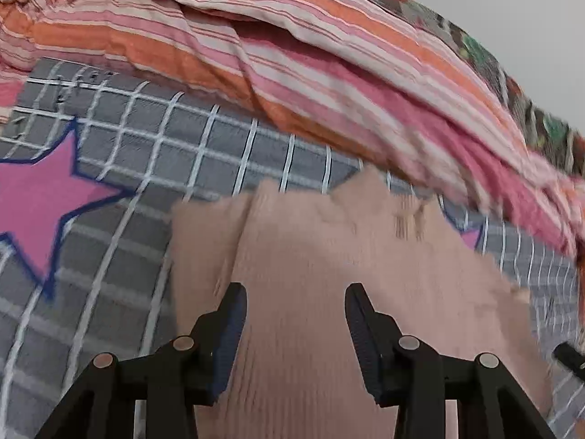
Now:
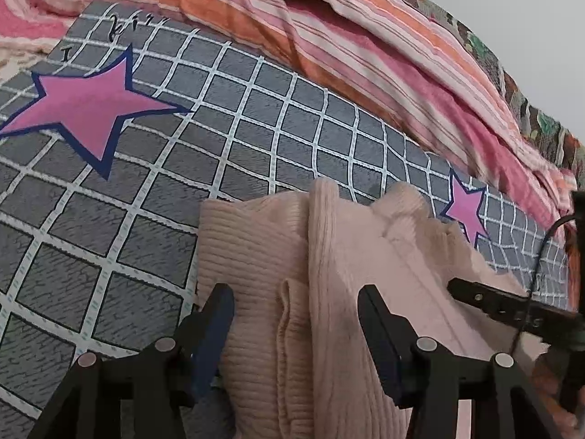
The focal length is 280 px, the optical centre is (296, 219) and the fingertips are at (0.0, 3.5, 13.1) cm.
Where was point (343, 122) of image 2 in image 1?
[310, 179]
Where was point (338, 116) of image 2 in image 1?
[305, 173]
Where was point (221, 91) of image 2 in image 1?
[170, 161]
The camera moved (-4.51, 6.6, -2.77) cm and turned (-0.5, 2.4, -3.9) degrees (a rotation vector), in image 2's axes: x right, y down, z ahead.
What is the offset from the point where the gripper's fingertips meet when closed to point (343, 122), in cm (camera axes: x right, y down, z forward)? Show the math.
Same point in image 1: (310, 179)
Lens distortion: too large to triangulate
Depth ≈ 30.1 cm
Right of the camera ≈ 5.3 cm
Down from the camera ≈ -11.0 cm
Offset = (right, down, depth) - fingertips = (5.3, -11.0, 30.1) - (0.0, 3.5, 13.1) = (5.3, -14.5, 17.0) cm
If I closed now, would that point be between the fingertips? no
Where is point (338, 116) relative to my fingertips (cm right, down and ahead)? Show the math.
Same point in image 1: (305, 173)
Lens distortion: too large to triangulate
Depth ≈ 30.0 cm
Right of the camera ≈ 4.8 cm
Down from the camera ≈ -11.7 cm
Offset = (right, down, depth) - fingertips = (4.8, -11.7, 30.0) - (0.0, 3.5, 13.1) = (4.8, -15.2, 16.9) cm
If I closed now, would that point be between the fingertips? no
